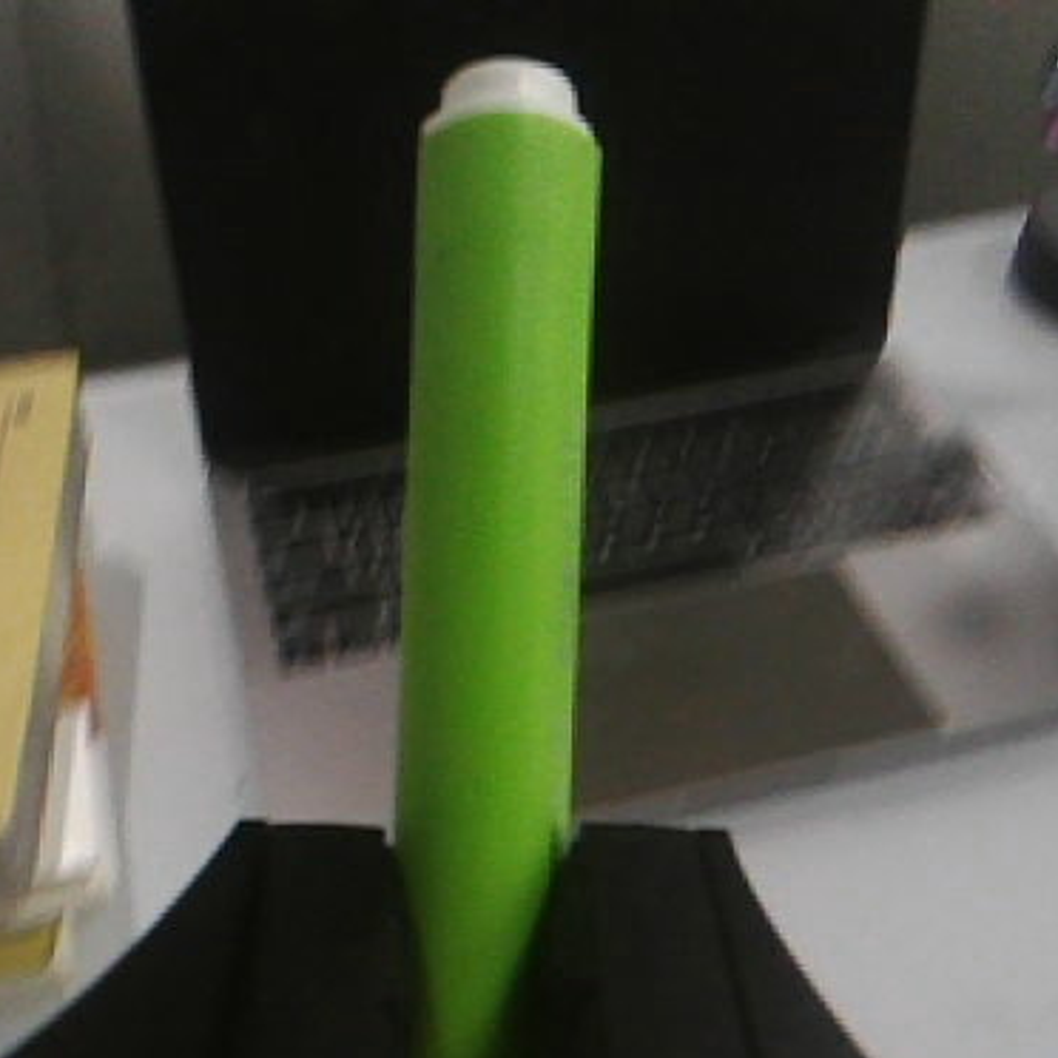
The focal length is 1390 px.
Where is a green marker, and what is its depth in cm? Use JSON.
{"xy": [507, 220], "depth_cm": 10.7}
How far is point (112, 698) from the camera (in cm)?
49.4
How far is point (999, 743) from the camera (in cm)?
46.3
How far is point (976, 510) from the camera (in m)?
0.54
